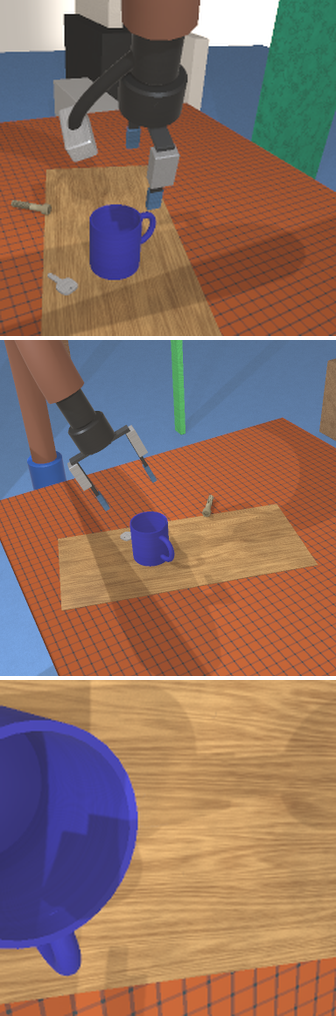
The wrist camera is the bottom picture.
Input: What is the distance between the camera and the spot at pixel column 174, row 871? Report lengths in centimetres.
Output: 31 cm
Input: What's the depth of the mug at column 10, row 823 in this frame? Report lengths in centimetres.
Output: 24 cm
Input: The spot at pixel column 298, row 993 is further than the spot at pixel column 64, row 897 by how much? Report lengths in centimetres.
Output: 21 cm
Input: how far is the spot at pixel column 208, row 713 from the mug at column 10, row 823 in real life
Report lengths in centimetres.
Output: 11 cm
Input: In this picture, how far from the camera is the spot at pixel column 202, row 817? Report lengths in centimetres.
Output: 31 cm
